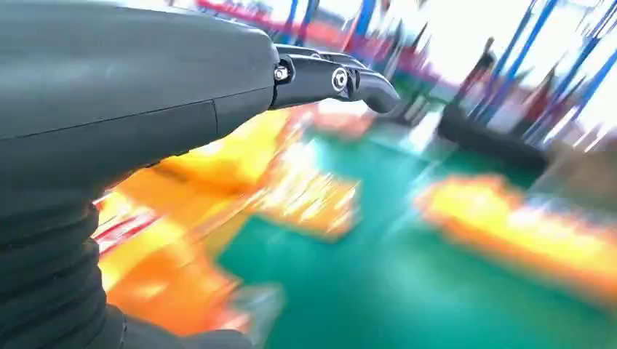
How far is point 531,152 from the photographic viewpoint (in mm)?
696

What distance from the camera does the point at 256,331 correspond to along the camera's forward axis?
0.236m

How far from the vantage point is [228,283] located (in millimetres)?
271

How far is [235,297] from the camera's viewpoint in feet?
0.849

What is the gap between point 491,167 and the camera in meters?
0.723
